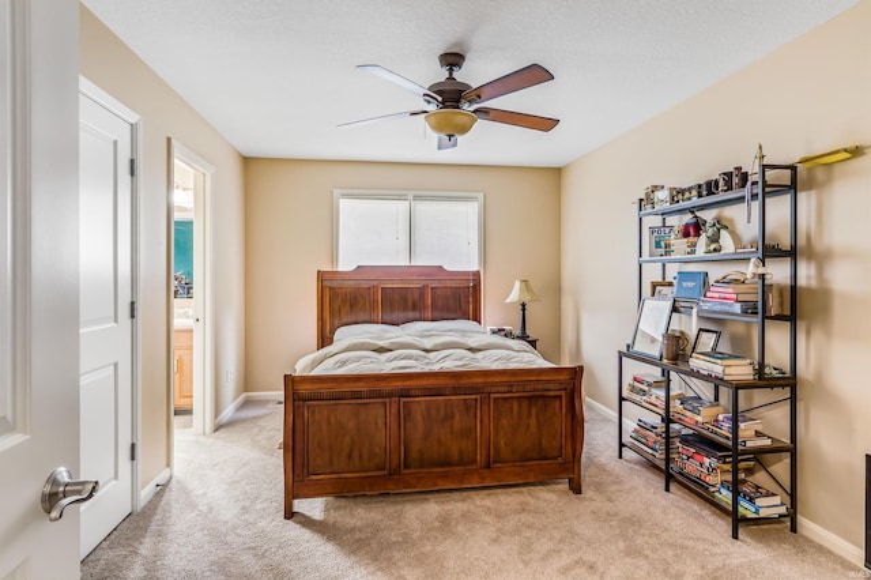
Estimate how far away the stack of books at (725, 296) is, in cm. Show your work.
Edge pixels: (700, 300), (758, 300)
Physical size ≈ 31.0 cm
Size in the image = 758 - 700 = 58 px
Focal length ≈ 460 px
Depth = focal length · physical size / size in the image = 460 · 31.0 / 58 = 245.9 cm
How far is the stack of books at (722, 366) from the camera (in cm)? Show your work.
Edge pixels: (688, 360), (754, 371)
Physical size ≈ 35.1 cm
Size in the image = √((754 - 688)² + (371 - 360)²) = 67 px
Depth = focal length · physical size / size in the image = 460 · 35.1 / 67 = 241.0 cm
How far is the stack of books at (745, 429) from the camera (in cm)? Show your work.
Edge pixels: (712, 420), (772, 443)
Physical size ≈ 33.3 cm
Size in the image = √((772 - 712)² + (443 - 420)²) = 64 px
Depth = focal length · physical size / size in the image = 460 · 33.3 / 64 = 239.3 cm
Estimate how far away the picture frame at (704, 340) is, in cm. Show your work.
Edge pixels: (693, 340), (719, 340)
Physical size ≈ 16.9 cm
Size in the image = 719 - 693 = 26 px
Depth = focal length · physical size / size in the image = 460 · 16.9 / 26 = 299.0 cm
